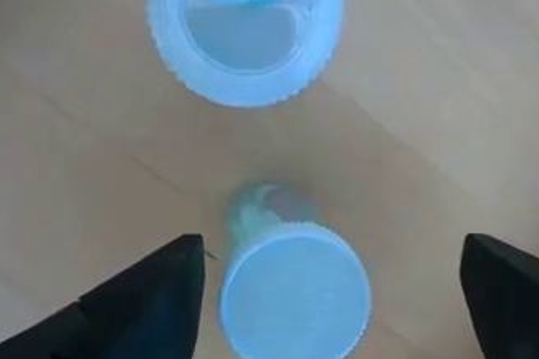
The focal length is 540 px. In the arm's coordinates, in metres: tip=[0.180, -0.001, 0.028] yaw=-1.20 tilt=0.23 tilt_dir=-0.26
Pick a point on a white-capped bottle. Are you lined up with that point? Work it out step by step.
White-capped bottle: at (296, 300)
Going straight down, the gripper lands at: (330, 258)
Offset right in the picture: about -0.010 m
Offset up in the picture: about -0.001 m
Picture right, in the arm's axes = (cos(yaw), sin(yaw)) = (cos(-1.20), sin(-1.20)) = (0.362, -0.932)
Picture up, in the arm's axes = (-sin(yaw), cos(yaw)) = (0.932, 0.362)
Move = offset right * picture right + offset up * picture up = -0.010 * (0.362, -0.932) + (-0.001) * (0.932, 0.362) = (-0.005, 0.009) m
New position = tip + move = (0.180, -0.001) + (-0.005, 0.009) = (0.175, 0.008) m
Length of the move = sqrt((-0.005)^2 + 0.009^2) = 0.010 m
Lined up (within 0.02 m)? 0.010 < 0.02, so yes
